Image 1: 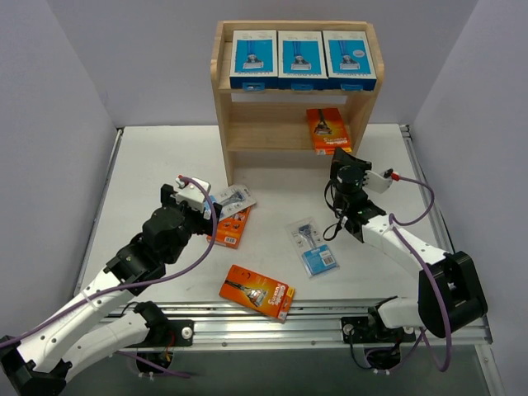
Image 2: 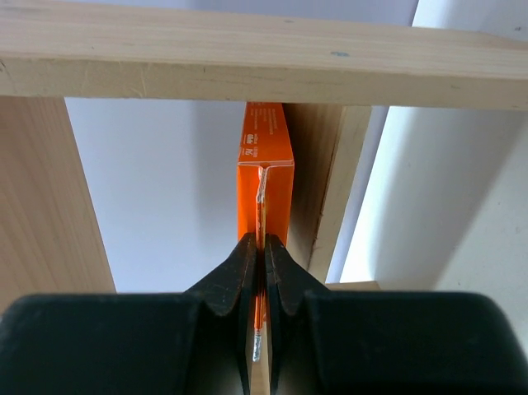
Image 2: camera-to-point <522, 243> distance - 28.6 cm
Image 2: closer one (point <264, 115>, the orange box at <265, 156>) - the orange box at <265, 156>
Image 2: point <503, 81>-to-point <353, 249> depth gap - 47.7 cm
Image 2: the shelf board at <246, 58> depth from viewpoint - 14.1 cm
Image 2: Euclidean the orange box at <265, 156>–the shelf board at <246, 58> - 4.4 cm
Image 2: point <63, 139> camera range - 30.3 cm
